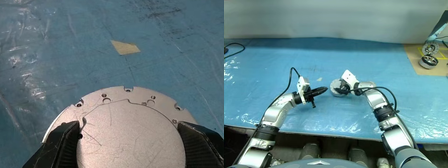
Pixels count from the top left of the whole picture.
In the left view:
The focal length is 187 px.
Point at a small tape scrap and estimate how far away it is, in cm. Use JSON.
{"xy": [125, 47], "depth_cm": 20.4}
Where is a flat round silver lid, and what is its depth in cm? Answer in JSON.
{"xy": [131, 154], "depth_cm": 8.7}
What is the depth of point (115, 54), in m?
0.195
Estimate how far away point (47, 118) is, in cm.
14.7
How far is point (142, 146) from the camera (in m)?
0.090
